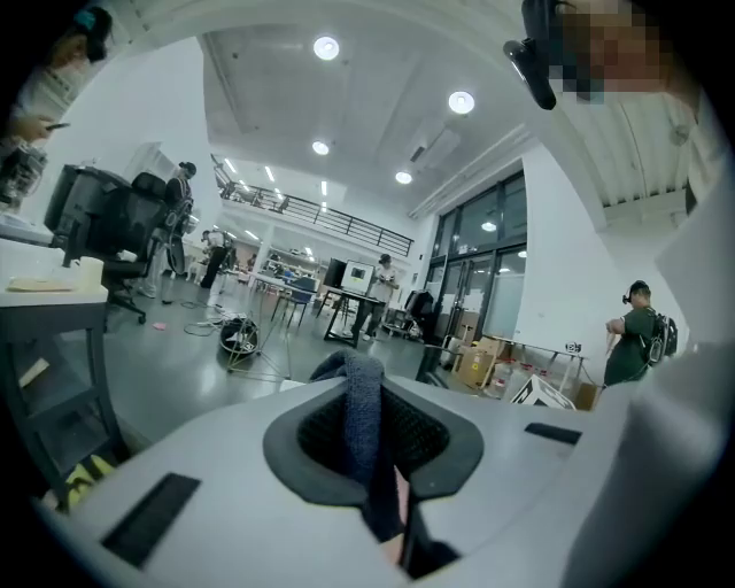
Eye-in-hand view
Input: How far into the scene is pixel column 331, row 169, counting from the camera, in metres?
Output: 5.03 m
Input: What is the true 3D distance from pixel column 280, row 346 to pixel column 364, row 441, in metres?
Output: 1.96 m
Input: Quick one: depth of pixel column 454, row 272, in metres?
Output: 4.63 m
